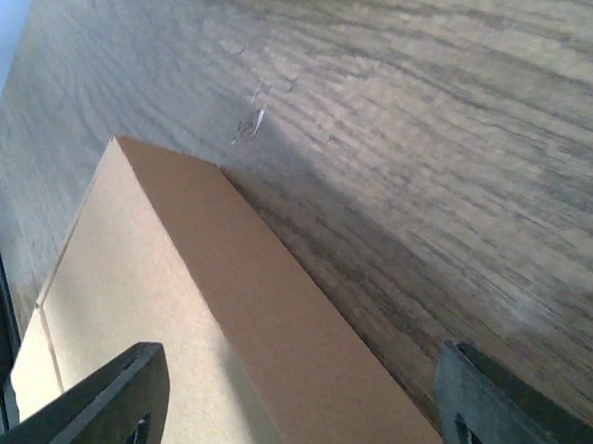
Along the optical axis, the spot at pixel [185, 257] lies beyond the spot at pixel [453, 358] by 33 millimeters.
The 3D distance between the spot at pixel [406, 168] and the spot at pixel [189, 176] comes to 81 millimeters.
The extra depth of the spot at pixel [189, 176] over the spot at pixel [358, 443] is 73 millimeters.
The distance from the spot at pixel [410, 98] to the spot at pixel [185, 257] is 85 millimeters.
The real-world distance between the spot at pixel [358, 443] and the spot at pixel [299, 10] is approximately 164 millimeters.
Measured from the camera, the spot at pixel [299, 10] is 185 millimeters away.
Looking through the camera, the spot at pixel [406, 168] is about 139 millimeters away.
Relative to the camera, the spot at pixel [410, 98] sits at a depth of 141 millimeters.
